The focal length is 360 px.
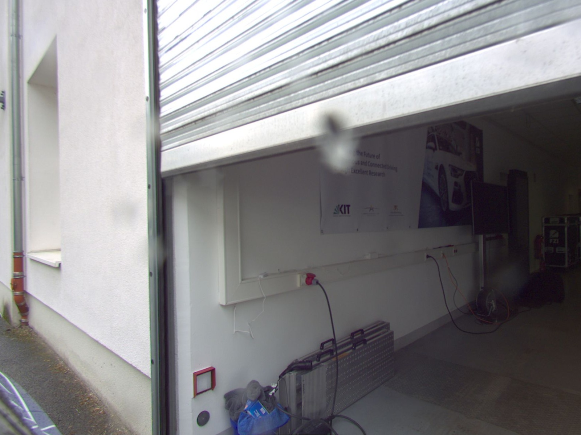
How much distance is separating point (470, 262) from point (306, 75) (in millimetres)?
4822

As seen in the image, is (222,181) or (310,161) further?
(222,181)

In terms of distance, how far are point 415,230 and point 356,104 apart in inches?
127

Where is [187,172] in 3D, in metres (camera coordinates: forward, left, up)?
(1.99, 0.56, 0.24)

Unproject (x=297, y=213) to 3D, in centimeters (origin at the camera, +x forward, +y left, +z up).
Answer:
(275, -5, 3)

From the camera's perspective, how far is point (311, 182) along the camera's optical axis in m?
1.22

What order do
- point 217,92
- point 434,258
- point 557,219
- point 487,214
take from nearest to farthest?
point 217,92, point 434,258, point 487,214, point 557,219

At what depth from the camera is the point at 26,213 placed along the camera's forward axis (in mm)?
4998

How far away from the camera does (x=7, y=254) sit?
18.0 feet

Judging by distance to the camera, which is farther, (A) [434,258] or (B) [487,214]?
(B) [487,214]

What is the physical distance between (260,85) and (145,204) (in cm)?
122

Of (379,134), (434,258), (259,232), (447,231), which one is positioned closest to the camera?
(379,134)

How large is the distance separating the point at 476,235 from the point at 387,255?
2.58 metres

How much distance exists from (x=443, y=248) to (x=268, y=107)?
3666mm

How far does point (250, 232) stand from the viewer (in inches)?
94.9

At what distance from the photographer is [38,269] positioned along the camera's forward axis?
4484 millimetres

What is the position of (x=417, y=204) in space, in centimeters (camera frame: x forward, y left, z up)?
(402, -143, 14)

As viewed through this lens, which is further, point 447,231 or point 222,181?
point 447,231

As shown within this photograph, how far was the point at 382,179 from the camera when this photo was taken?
3.26 ft

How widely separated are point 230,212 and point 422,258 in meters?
2.62

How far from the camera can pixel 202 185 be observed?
2.20 meters

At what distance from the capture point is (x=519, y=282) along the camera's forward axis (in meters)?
7.33

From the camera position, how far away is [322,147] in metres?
1.19
